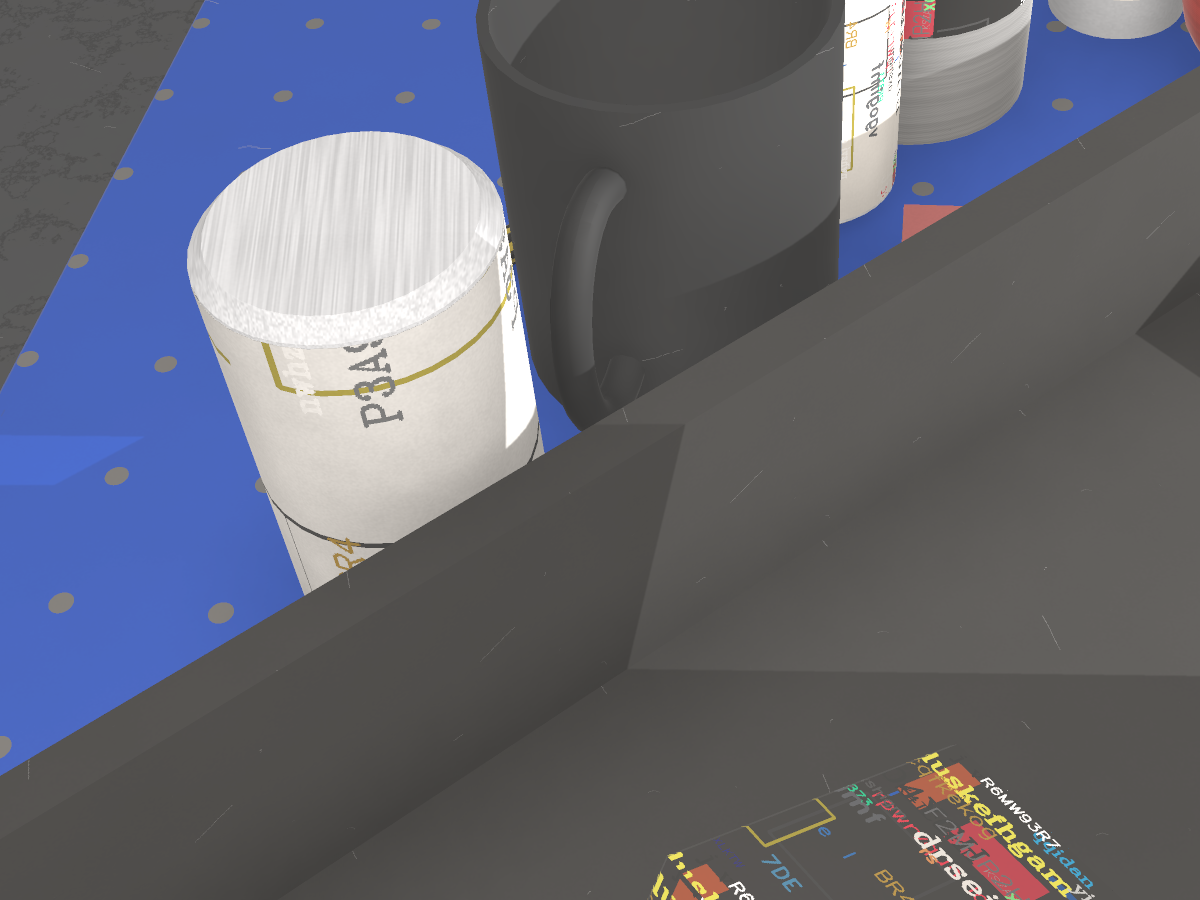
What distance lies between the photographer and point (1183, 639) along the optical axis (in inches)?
15.42

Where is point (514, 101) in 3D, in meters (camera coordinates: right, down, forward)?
(-0.020, -0.082, 0.389)

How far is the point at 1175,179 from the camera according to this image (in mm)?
423

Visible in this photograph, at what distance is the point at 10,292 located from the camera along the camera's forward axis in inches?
57.41

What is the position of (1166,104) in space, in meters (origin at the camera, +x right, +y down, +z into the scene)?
(0.142, -0.087, 0.413)

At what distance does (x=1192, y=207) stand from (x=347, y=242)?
0.23m

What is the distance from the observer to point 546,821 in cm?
37.4

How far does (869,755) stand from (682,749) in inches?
1.70

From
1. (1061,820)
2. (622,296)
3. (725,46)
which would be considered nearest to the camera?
(1061,820)

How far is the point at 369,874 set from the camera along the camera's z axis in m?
0.37

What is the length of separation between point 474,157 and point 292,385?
0.767 ft

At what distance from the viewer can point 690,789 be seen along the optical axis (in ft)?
1.24

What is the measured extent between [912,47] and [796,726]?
22.7 centimetres

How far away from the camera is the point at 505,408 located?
0.36 metres

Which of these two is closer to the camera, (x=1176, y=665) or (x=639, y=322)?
(x=1176, y=665)

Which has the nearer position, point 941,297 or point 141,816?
point 141,816

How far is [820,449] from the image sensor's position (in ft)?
1.29
